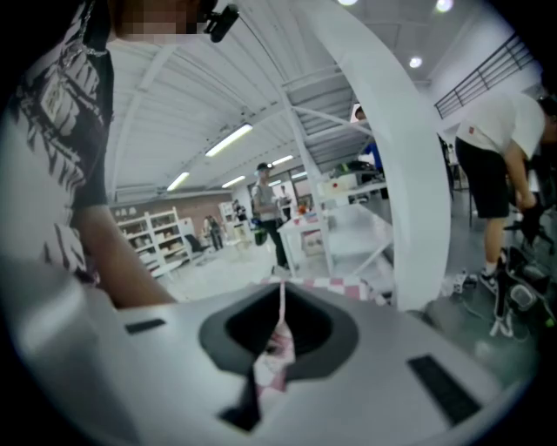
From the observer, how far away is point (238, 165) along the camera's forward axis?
4526 millimetres

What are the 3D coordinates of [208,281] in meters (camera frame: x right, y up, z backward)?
(-1.489, -1.270, -2.269)

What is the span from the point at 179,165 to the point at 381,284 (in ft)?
15.45

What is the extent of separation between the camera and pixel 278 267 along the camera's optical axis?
205.9cm

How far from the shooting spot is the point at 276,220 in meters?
1.81

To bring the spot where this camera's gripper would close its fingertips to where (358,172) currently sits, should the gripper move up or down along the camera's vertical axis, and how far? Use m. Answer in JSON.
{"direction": "up", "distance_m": 0.433}

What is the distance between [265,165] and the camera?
1640 mm

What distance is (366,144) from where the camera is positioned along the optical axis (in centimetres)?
102.6

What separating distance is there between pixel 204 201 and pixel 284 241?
5465 millimetres

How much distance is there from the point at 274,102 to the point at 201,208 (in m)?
5.17

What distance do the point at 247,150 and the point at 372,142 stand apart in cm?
354.2

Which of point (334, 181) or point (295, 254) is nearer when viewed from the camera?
point (334, 181)

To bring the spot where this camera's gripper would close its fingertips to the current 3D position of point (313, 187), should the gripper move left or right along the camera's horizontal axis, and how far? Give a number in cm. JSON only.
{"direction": "right", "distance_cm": 20.6}

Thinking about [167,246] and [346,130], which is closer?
[346,130]

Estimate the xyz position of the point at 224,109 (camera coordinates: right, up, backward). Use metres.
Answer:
(-1.000, 1.875, -1.735)

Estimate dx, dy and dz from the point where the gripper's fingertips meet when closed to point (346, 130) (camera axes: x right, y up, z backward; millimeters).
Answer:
(436, 644, -614)

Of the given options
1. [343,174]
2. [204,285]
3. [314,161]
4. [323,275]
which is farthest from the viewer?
[204,285]

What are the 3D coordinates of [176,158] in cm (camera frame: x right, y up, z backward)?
(-264.0, 150.8, -254.1)

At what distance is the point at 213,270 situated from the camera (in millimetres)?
2790

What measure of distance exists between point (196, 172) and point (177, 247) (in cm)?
259.1

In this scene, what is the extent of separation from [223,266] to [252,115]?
3406 mm

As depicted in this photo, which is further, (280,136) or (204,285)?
(280,136)

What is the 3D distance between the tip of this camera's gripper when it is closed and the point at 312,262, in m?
2.08

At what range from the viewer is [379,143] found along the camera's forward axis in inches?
21.49

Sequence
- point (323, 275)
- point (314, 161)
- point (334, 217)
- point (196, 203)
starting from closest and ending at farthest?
point (314, 161) → point (323, 275) → point (334, 217) → point (196, 203)

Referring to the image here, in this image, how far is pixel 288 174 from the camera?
17.457ft

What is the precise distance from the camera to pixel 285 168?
538.0 centimetres
